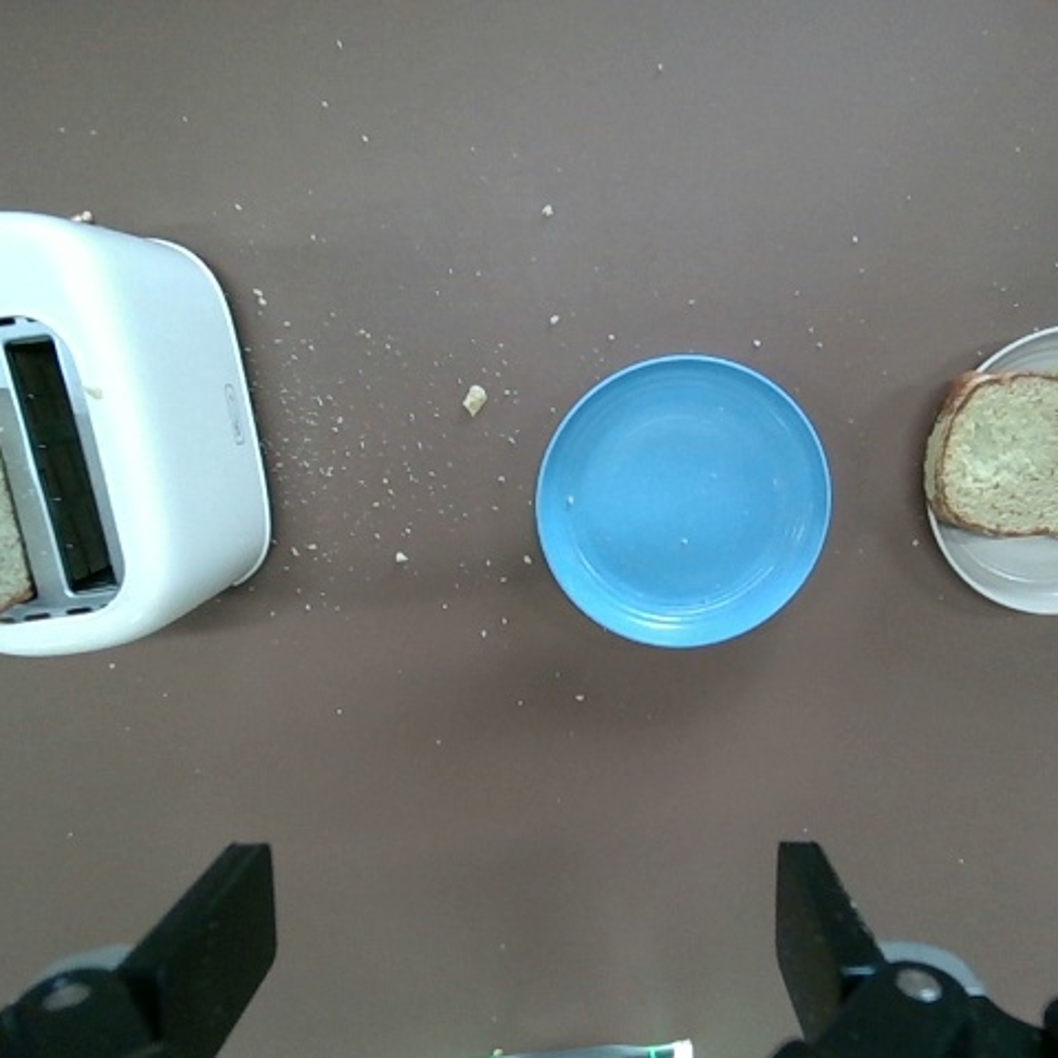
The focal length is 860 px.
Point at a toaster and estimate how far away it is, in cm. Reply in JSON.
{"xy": [93, 331], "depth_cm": 41.0}
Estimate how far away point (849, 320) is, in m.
0.572
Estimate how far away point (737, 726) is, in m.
0.631
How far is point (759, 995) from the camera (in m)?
0.678
